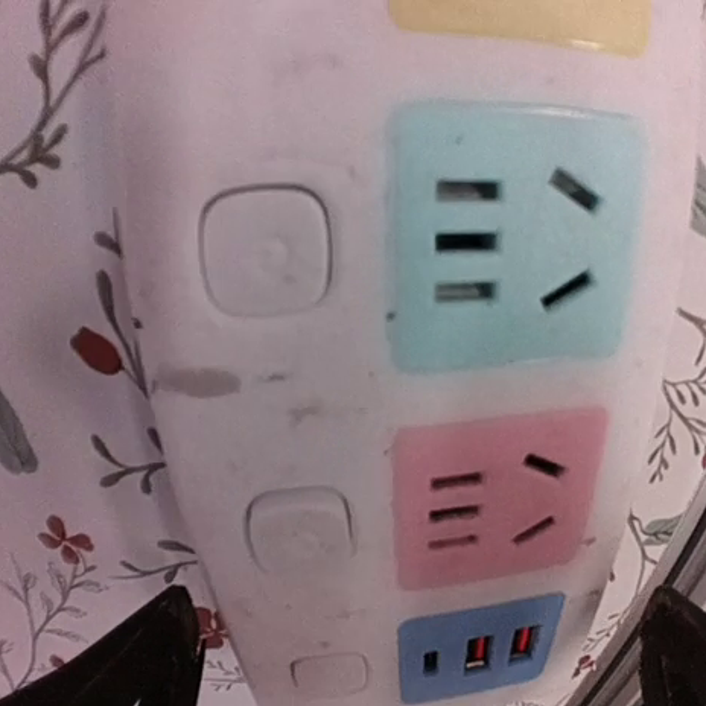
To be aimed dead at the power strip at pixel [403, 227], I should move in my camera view up.
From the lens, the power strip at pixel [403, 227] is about 59 millimetres away.
